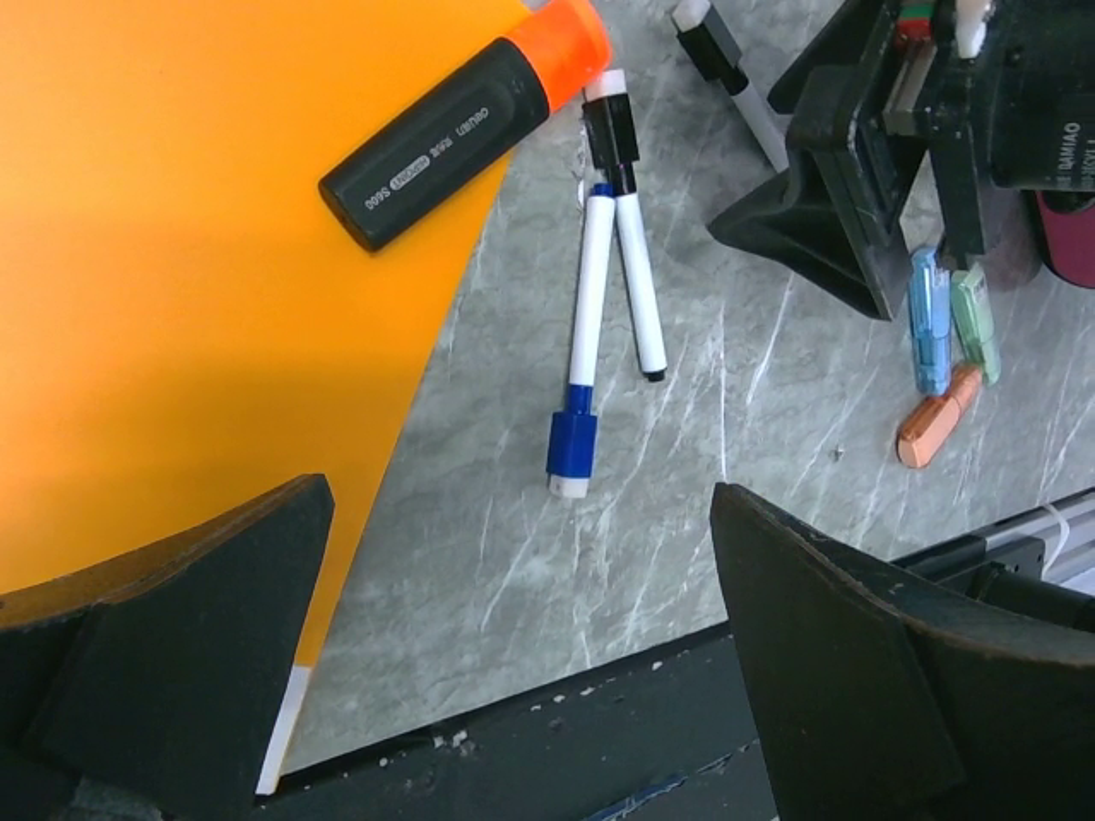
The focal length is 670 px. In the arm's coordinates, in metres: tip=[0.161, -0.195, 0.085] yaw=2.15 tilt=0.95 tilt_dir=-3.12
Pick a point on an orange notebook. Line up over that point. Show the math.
Orange notebook: at (207, 346)
Going straight down, the gripper lands at: (385, 447)
Gap right in the image: about -0.049 m
Gap up in the image: about 0.032 m
Image right, in the arm's axes = (cos(yaw), sin(yaw)) = (cos(2.15), sin(2.15)) = (-0.547, 0.837)
Image up, in the arm's axes = (-sin(yaw), cos(yaw)) = (-0.837, -0.547)
Move = gap right * image right + gap up * image up = -0.049 * (-0.547, 0.837) + 0.032 * (-0.837, -0.547) = (0.000, -0.059) m
New position = tip + move = (0.161, -0.195) + (0.000, -0.059) = (0.161, -0.254) m
Distance to move = sqrt(0.000^2 + (-0.059)^2) = 0.059 m
Already lined up (within 0.02 m)? 0.059 >= 0.02, so no
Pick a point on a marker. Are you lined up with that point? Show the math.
Marker: at (507, 89)
Going straight down, the gripper lands at: (385, 447)
Gap right in the image: about 0.031 m
Gap up in the image: about 0.108 m
Image right, in the arm's axes = (cos(yaw), sin(yaw)) = (cos(2.15), sin(2.15)) = (-0.547, 0.837)
Image up, in the arm's axes = (-sin(yaw), cos(yaw)) = (-0.837, -0.547)
Move = gap right * image right + gap up * image up = 0.031 * (-0.547, 0.837) + 0.108 * (-0.837, -0.547) = (-0.107, -0.033) m
New position = tip + move = (0.161, -0.195) + (-0.107, -0.033) = (0.054, -0.228) m
Distance to move = sqrt((-0.107)^2 + (-0.033)^2) = 0.112 m
Lined up (within 0.02 m)? 0.112 >= 0.02, so no
